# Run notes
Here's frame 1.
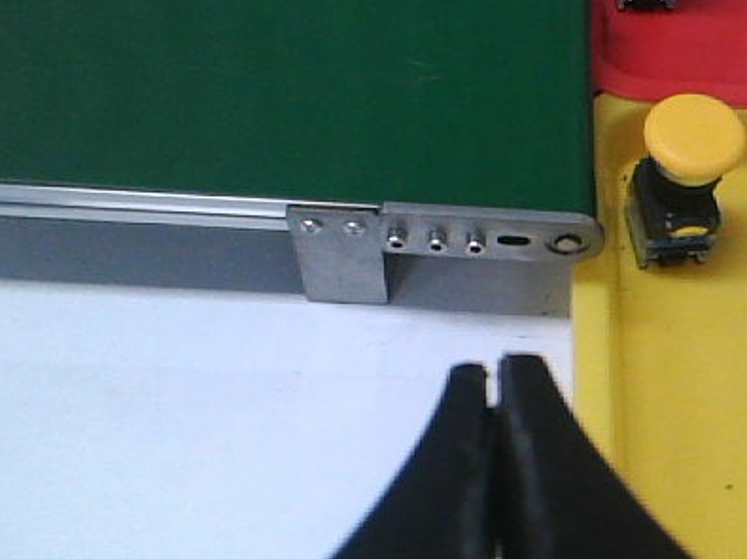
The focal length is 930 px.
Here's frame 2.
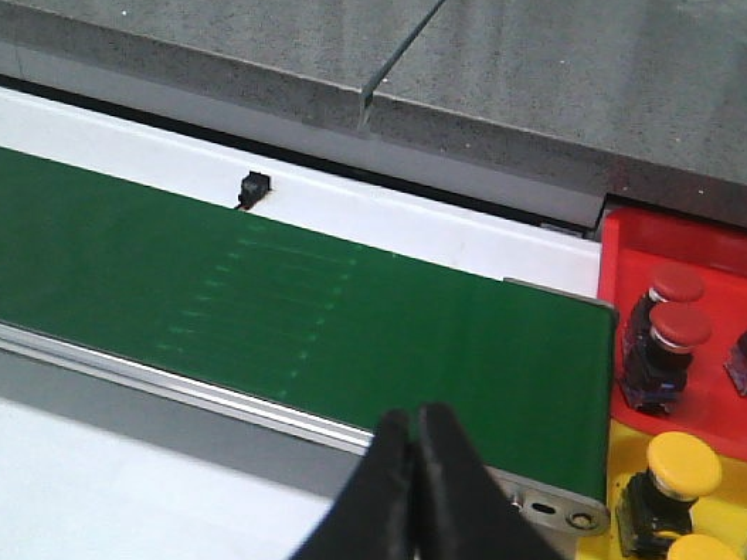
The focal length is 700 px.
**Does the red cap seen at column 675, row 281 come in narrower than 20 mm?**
No.

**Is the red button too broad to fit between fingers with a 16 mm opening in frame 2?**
Yes.

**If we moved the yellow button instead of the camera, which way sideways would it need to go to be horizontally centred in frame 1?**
left

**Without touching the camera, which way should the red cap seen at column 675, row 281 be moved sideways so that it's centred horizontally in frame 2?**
left

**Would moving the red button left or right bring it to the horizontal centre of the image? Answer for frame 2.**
left

